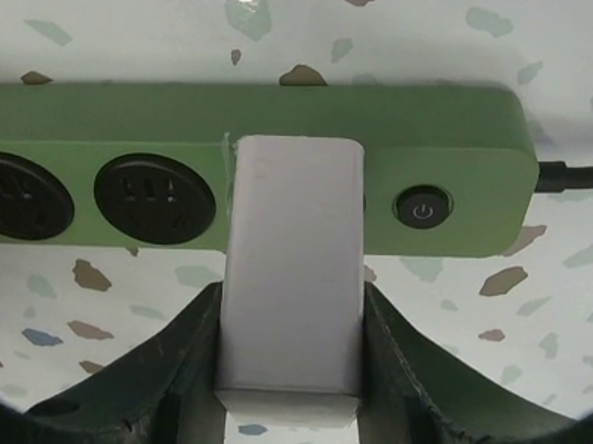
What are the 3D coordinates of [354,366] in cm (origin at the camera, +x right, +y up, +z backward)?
(1.1, -2.8, -11.5)

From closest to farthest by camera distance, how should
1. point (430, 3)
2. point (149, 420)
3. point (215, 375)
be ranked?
point (149, 420) < point (215, 375) < point (430, 3)

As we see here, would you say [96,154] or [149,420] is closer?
[149,420]

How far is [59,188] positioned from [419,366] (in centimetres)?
13.1

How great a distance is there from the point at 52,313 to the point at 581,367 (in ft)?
0.793

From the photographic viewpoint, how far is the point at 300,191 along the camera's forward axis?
13.2 cm

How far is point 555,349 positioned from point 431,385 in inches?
8.33

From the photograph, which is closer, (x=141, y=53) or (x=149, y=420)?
(x=149, y=420)

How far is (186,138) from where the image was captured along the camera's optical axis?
0.167 meters

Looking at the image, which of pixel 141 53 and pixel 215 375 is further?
pixel 141 53

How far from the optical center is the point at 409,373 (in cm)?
8.4

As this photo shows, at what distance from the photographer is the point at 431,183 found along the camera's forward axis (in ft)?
0.555

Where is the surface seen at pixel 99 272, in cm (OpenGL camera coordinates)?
(-8.2, -2.1, -24.9)

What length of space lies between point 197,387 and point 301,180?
0.191ft

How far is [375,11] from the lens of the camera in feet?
0.546

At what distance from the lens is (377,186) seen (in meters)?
0.171

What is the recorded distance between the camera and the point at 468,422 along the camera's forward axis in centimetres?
6.2

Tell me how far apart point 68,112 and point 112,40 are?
0.084 feet

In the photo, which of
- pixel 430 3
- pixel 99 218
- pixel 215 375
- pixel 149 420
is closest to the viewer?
pixel 149 420

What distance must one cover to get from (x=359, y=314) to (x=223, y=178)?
7.1 centimetres

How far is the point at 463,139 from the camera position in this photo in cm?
16.3

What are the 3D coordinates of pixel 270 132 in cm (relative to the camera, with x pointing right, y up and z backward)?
(-0.7, 2.5, -16.7)

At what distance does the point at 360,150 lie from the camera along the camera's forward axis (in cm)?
13.8
